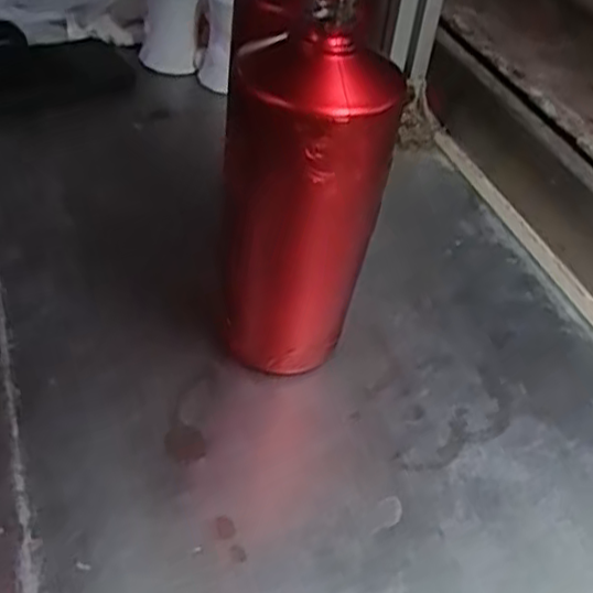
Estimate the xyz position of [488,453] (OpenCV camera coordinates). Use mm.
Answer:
(110, 90, 430)

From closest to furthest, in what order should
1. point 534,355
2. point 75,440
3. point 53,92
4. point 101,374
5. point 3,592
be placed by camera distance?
1. point 3,592
2. point 75,440
3. point 101,374
4. point 534,355
5. point 53,92

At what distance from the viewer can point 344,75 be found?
1.118 feet

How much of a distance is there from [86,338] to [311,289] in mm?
153

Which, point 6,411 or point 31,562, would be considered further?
point 6,411

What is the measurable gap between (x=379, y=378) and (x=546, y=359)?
123 millimetres

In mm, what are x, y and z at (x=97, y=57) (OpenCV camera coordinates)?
(-196, -235, 739)

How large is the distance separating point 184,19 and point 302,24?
0.476m

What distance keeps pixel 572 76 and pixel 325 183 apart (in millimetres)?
534

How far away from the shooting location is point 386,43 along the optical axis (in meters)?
0.684

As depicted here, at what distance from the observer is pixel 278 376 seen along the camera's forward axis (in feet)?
1.467

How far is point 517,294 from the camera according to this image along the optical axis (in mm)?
545

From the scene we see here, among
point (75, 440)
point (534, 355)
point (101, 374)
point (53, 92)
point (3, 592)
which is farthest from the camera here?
point (53, 92)

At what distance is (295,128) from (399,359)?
19.4cm

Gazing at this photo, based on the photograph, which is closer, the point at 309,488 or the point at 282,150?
the point at 282,150

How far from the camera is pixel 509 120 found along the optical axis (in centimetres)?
66.1

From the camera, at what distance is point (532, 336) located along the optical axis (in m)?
0.516

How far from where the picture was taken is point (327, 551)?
37.1 cm

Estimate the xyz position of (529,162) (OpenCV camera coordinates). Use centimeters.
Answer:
(20.3, -11.7, 65.1)

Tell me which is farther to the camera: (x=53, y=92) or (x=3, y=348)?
(x=53, y=92)

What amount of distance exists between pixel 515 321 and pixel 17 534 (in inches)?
13.52

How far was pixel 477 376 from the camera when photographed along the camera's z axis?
47.7cm

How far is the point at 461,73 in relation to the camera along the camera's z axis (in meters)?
0.739
